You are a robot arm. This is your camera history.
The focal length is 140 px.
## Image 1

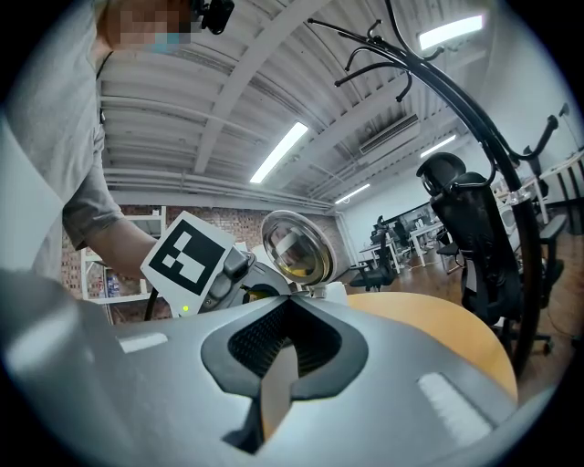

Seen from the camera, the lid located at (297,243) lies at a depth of 0.18 m.
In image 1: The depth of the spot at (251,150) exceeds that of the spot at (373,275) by 0.65 m.
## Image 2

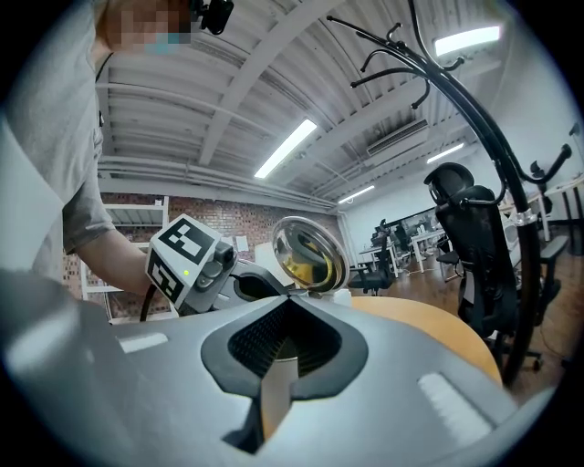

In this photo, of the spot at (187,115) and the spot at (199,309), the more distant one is the spot at (187,115).
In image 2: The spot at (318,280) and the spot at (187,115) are 2.33 m apart.
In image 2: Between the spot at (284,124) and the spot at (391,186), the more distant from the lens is the spot at (391,186).
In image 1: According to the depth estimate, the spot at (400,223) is 3.90 m from the camera.
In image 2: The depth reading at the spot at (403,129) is 1.90 m.
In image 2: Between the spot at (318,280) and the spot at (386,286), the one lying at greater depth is the spot at (386,286).
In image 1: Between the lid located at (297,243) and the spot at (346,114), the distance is 2.70 m.
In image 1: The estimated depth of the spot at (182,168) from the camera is 1.98 m.
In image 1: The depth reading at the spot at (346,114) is 1.83 m.
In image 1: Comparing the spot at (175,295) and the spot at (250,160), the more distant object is the spot at (250,160).
